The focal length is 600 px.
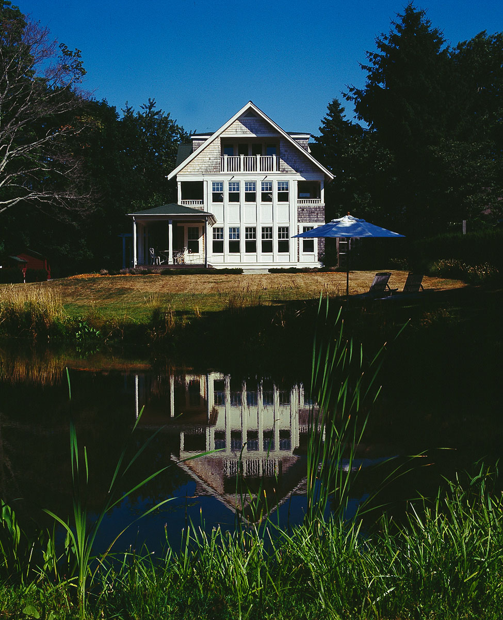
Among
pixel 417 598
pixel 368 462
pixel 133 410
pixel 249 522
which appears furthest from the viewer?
pixel 133 410

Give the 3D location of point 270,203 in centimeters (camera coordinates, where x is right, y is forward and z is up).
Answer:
(108, 3509, 618)

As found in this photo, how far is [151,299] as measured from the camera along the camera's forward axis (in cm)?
1623

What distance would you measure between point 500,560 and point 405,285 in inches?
563

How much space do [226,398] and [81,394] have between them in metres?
2.03

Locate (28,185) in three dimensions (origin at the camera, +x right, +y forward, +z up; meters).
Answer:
(-13.20, 35.62, 7.35)

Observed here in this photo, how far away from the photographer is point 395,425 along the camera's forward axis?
646 cm

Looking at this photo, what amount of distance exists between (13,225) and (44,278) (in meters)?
6.05

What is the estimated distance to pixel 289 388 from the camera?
892 cm

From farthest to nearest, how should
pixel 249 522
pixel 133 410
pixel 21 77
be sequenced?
pixel 21 77 > pixel 133 410 > pixel 249 522

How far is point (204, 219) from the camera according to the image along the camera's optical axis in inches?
1300

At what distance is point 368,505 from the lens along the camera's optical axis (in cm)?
428

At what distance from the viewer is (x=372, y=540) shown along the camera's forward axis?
11.7 ft

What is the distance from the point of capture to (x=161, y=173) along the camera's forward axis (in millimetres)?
59344

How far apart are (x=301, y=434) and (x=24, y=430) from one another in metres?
2.94

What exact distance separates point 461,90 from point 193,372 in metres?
33.8

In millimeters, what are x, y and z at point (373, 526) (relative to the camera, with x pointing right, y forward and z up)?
(785, 3879, -1395)

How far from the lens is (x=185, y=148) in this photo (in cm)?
3953

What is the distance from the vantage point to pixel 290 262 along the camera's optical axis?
34688 millimetres

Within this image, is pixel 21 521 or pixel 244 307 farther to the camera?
pixel 244 307

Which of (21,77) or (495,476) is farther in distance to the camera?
(21,77)

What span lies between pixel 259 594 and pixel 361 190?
123ft
